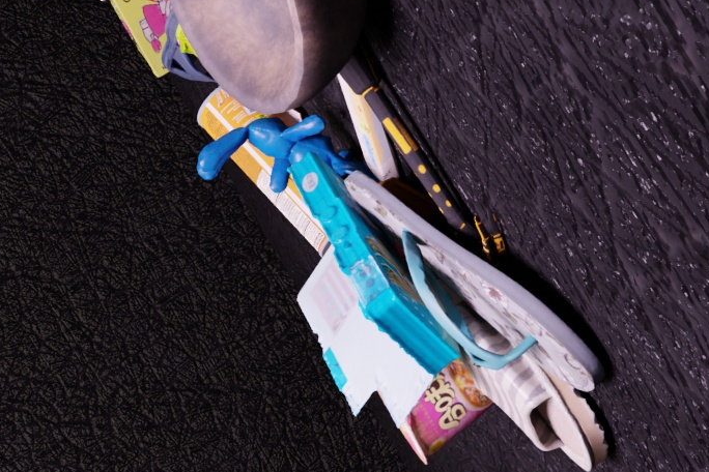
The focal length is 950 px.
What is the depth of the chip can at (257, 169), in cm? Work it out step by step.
Opposite edges: (199, 108), (329, 246)
True size parallel to the image plane ≈ 21.2 cm
Size in the image = √((329 − 199)² + (246 − 108)²) = 190 px
Depth = focal length × true size / size in the image = 950 × 21.2 / 190 = 106.0 cm
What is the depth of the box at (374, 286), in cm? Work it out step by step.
Opposite edges: (289, 168), (435, 376)
True size parallel to the image plane ≈ 21.2 cm
Size in the image = √((435 − 289)² + (376 − 168)²) = 254 px
Depth = focal length × true size / size in the image = 950 × 21.2 / 254 = 79.3 cm
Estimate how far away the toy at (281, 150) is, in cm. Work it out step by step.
Opposite edges: (197, 162), (361, 167)
True size parallel to the image plane ≈ 15.8 cm
Size in the image = √((361 − 197)² + (167 − 162)²) = 164 px
Depth = focal length × true size / size in the image = 950 × 15.8 / 164 = 91.5 cm
